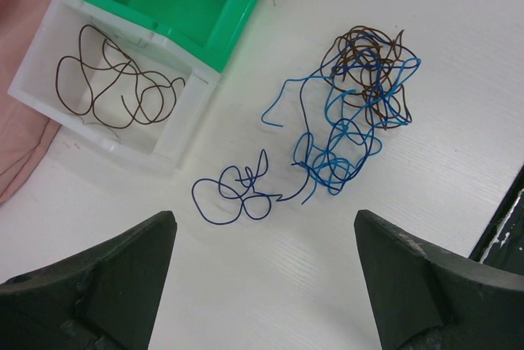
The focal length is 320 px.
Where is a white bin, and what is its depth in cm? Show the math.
Position in the image: (167, 58)
Edges: (32, 42), (196, 124)
Size in the image = √((196 − 32)² + (124 − 42)²) = 183 px
True size ≈ 18.6 cm
Depth = focal length × true size ÷ size in the image = 320 × 18.6 ÷ 183 = 32.5 cm
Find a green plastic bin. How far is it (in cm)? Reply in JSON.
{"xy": [202, 25], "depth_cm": 37.0}
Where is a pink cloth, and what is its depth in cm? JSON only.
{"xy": [5, 134], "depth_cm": 37.1}
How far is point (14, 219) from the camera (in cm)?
40.1
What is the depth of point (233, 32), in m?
0.330
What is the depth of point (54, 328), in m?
0.064
